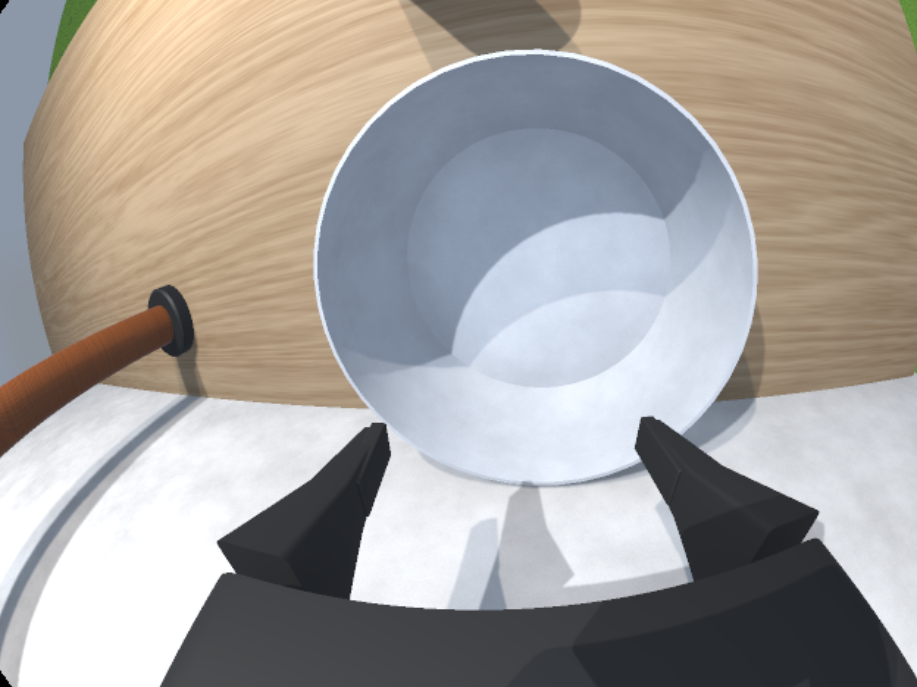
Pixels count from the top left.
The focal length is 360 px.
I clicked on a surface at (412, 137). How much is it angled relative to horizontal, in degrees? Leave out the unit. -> 81
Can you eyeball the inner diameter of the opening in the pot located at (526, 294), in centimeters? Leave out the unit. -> 22.2
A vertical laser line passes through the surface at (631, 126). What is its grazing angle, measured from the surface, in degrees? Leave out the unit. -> 12
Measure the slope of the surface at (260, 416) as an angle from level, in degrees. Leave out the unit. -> 90
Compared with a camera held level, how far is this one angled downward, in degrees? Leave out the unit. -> 64
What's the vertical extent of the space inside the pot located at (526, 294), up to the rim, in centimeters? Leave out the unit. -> 8.9
